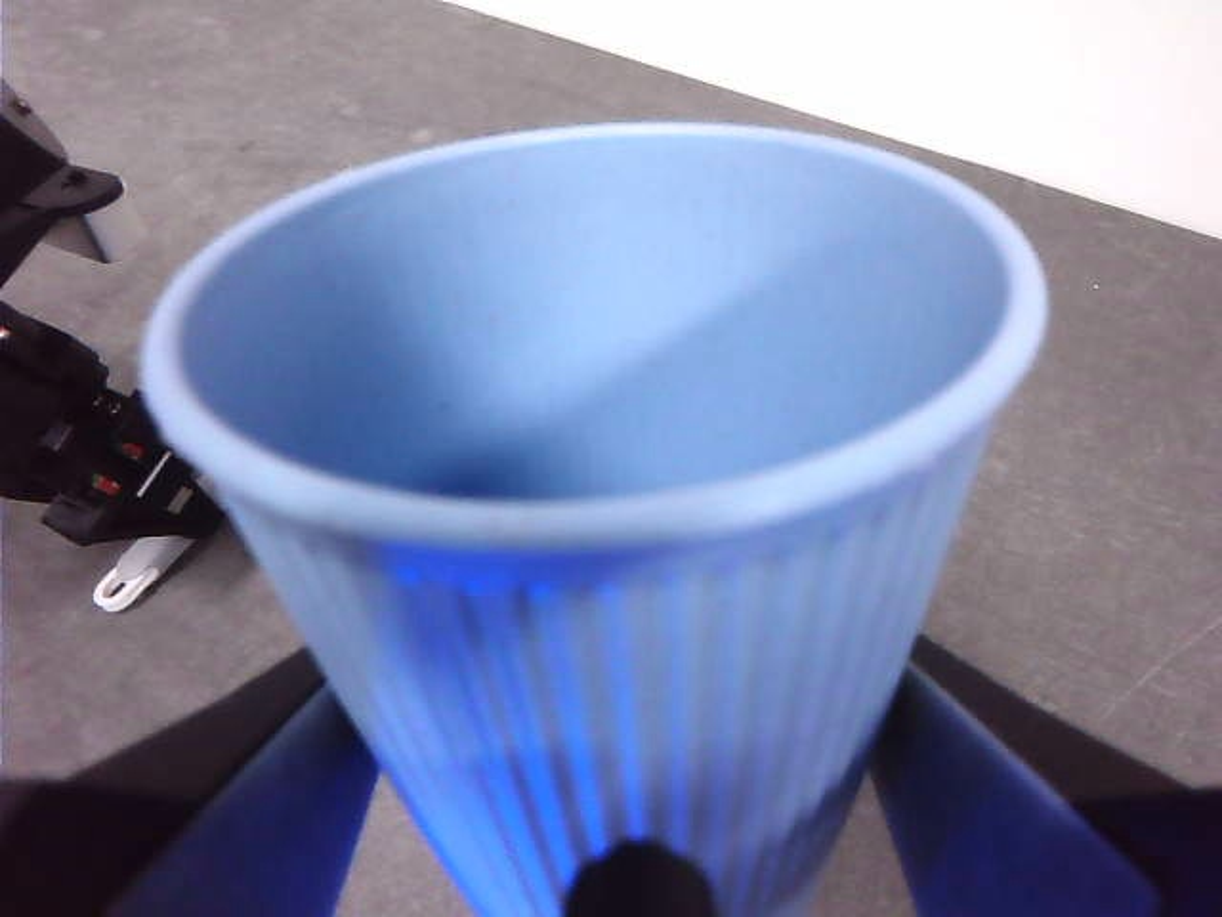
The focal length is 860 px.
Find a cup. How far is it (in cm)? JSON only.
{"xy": [613, 478], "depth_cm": 13.2}
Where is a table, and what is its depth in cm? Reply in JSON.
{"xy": [1070, 533], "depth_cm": 44.8}
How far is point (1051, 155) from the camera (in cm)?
64.3
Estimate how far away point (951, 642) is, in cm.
40.0
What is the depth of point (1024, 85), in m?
0.618
